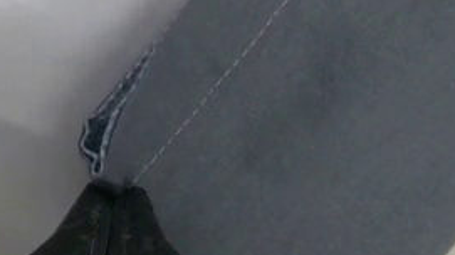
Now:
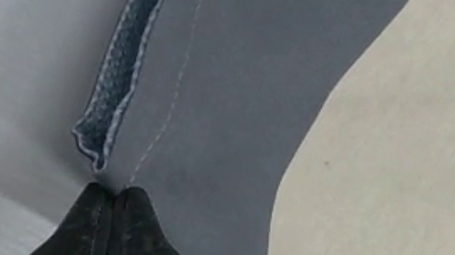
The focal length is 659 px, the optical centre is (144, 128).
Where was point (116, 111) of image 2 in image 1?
moved
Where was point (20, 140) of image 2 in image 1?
out of view
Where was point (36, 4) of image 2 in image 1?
out of view
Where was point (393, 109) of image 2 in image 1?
out of view
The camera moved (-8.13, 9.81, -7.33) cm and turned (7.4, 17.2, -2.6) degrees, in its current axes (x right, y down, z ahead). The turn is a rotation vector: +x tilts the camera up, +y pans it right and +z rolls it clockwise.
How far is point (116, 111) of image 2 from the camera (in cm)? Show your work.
Same point in image 1: it moved, so can't triangulate
Depth: about 19.6 cm
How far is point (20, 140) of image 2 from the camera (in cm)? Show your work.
Same point in image 1: out of view, so can't triangulate
Depth: about 19.2 cm
